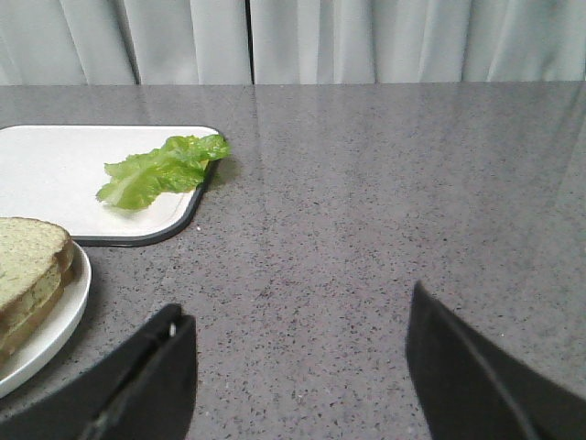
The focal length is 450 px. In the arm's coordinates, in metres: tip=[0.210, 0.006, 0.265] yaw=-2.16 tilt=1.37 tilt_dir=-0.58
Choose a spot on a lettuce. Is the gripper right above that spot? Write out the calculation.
Lettuce: pixel (162, 169)
Where the gripper would land: below the image
Offset right in the image: about -0.148 m
Offset up in the image: about 0.344 m
Image right, in the arm's axes = (cos(yaw), sin(yaw)) = (cos(-2.16), sin(-2.16)) = (-0.556, -0.831)
Image up, in the arm's axes = (-sin(yaw), cos(yaw)) = (0.831, -0.556)
Move = offset right * image right + offset up * image up = -0.148 * (-0.556, -0.831) + 0.344 * (0.831, -0.556) = (0.368, -0.068) m
New position = tip + move = (0.210, 0.006) + (0.368, -0.068) = (0.578, -0.062) m
Length of the move = sqrt(0.368^2 + (-0.068)^2) = 0.374 m
Lined up (within 0.02 m)? 0.374 >= 0.02, so no
